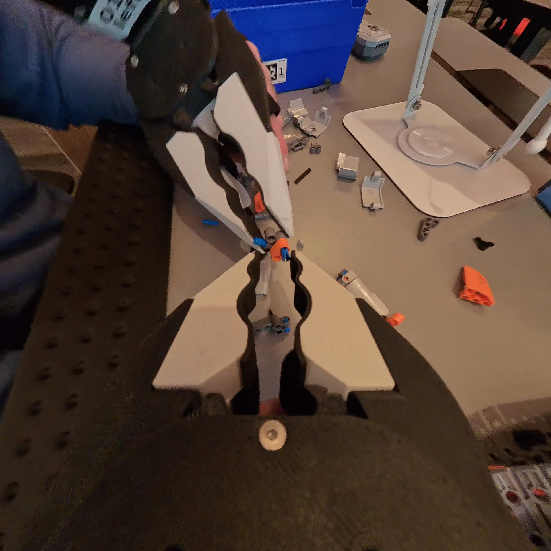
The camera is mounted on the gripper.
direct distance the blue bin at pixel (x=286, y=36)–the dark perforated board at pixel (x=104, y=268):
15.2 inches.
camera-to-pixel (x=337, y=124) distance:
13.9 inches.
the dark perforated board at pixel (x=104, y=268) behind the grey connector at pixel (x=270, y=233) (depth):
2.0 inches.
